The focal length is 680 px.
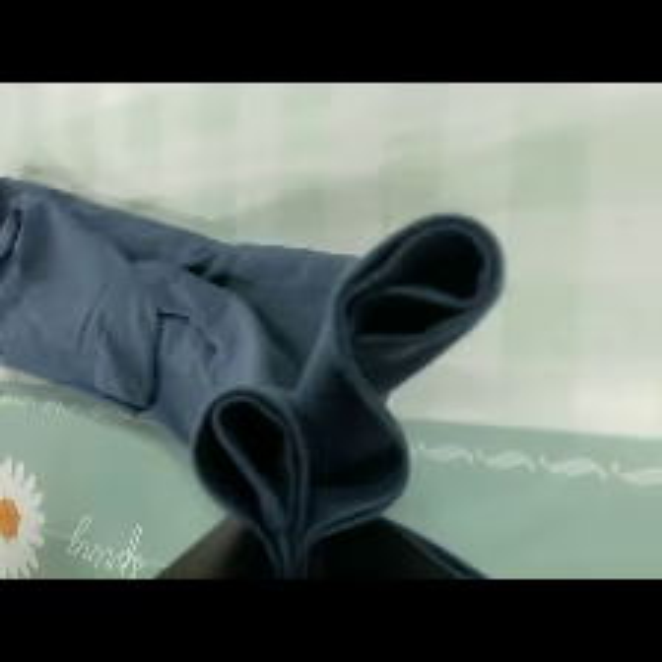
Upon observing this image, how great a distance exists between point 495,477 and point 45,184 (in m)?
0.462

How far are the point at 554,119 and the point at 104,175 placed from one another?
0.359 m

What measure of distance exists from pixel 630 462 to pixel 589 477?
0.069ft

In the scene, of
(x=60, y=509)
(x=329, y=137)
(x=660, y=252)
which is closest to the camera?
(x=660, y=252)

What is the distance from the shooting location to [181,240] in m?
0.504

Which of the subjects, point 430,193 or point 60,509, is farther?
point 60,509

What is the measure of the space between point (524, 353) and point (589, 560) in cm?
11.1

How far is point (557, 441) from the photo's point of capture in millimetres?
357

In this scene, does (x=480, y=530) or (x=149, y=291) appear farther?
(x=149, y=291)

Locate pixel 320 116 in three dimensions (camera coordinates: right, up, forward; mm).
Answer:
(21, 161, 435)

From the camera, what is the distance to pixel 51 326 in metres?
0.574

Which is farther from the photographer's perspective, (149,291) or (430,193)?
(149,291)

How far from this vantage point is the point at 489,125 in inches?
14.60

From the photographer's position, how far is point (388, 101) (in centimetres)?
40.6

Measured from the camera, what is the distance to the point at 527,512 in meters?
0.365

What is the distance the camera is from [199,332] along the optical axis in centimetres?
48.8

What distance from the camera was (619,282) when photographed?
1.100ft

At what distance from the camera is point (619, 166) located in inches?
13.11

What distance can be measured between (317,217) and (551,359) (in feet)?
0.566

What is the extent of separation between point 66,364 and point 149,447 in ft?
0.357

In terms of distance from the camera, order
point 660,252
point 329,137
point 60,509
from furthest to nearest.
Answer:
1. point 60,509
2. point 329,137
3. point 660,252

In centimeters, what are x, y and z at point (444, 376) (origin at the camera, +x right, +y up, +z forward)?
(9.1, -0.5, 39.1)

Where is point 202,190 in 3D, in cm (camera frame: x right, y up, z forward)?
(-6.2, 13.0, 49.8)
